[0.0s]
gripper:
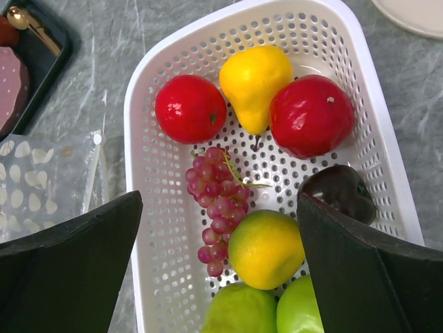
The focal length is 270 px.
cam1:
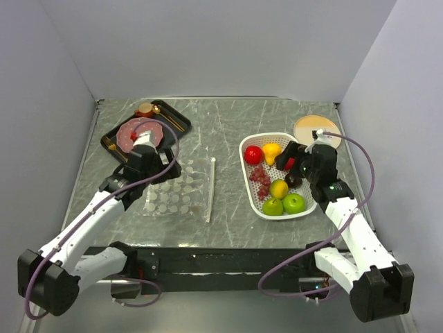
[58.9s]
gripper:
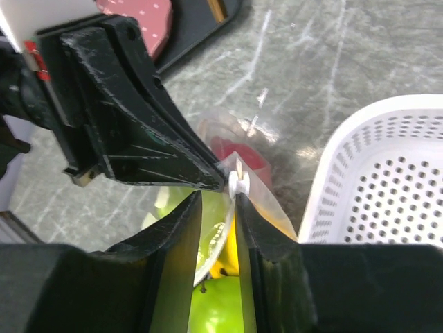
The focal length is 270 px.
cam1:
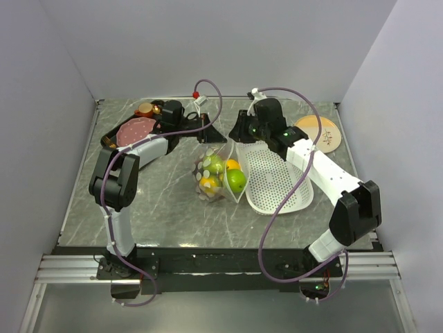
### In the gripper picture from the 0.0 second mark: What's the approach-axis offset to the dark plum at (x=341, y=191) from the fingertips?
4.8cm

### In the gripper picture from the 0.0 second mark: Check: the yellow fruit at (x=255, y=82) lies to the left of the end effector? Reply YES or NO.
NO

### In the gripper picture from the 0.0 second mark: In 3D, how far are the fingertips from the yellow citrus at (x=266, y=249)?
10.4cm

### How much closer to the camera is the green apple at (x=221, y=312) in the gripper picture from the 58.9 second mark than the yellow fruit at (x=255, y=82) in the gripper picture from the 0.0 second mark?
4.4cm

